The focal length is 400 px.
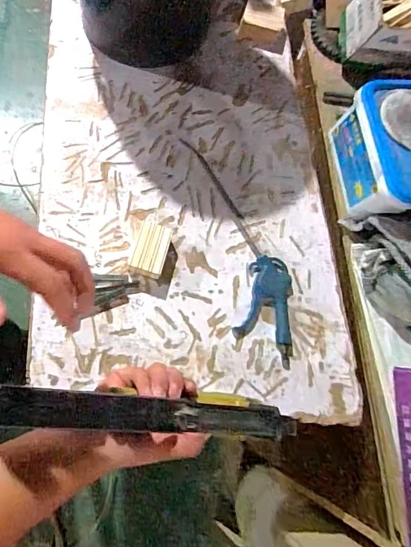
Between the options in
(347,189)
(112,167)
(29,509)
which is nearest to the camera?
(29,509)

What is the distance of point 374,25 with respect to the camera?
0.816m

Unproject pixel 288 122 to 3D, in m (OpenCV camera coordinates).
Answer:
(0.157, -0.314, 0.826)

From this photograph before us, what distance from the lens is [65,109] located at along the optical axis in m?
0.722

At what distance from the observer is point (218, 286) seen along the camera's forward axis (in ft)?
2.377

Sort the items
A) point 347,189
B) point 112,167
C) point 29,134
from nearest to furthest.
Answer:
point 112,167, point 347,189, point 29,134

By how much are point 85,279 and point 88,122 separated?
0.511 metres

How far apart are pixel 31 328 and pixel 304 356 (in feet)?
1.457

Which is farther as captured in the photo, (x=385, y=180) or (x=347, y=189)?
(x=347, y=189)

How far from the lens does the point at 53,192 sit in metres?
0.683

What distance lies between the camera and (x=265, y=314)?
2.402 feet

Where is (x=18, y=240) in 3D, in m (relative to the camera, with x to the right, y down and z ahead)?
(-0.147, -0.026, 0.288)

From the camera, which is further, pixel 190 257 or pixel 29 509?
pixel 190 257

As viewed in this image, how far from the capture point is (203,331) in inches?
27.84

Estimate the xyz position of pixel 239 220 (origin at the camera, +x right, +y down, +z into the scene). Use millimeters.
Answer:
(51, -107, 759)

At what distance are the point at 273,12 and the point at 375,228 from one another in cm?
50.3

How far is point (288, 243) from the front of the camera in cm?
77.0

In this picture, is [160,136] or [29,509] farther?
[160,136]

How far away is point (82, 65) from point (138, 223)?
1.225 ft

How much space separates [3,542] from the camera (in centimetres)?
37.6

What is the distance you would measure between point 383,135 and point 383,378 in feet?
1.325

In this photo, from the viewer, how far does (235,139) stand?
797mm

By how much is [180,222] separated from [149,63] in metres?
0.365
